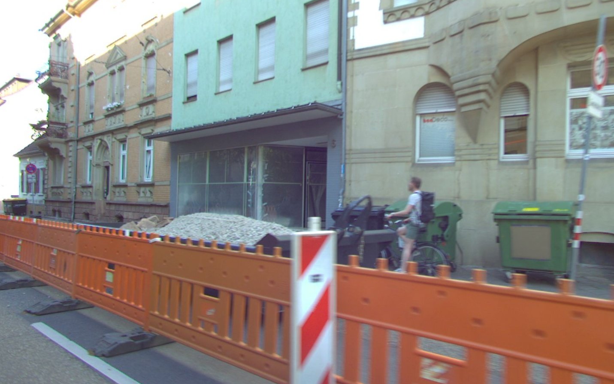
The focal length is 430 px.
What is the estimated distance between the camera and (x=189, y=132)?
14632mm

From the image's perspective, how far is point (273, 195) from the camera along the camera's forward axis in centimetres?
1347

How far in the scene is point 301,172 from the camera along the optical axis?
13.7 m

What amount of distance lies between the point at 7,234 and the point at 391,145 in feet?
27.7

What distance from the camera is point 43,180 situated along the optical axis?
30.6 meters

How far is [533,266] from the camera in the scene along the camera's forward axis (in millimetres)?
7221

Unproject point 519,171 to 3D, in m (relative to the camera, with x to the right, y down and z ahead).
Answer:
(4.39, -0.42, 8.64)

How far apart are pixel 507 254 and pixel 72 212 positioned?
976 inches

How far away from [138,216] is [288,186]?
8899 mm

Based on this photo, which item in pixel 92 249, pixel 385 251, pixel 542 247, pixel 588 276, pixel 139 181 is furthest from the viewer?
pixel 139 181

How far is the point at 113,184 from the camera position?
21.4 metres

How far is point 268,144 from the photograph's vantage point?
42.6 feet

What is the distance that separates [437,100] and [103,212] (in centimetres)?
1948

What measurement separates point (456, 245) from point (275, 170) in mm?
6684

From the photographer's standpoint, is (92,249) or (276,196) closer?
(92,249)

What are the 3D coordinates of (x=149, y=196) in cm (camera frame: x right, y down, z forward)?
(-663, 18, 1831)

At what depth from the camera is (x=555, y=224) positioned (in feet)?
22.9

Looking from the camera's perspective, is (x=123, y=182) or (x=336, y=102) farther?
(x=123, y=182)

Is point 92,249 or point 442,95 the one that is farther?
point 442,95

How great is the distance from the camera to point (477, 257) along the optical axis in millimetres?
9013

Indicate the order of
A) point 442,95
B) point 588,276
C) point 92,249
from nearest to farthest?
point 92,249 < point 588,276 < point 442,95

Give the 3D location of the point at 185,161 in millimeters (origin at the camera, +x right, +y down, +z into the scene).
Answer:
(-4803, -1185, 17235)

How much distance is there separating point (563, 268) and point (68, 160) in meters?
26.4
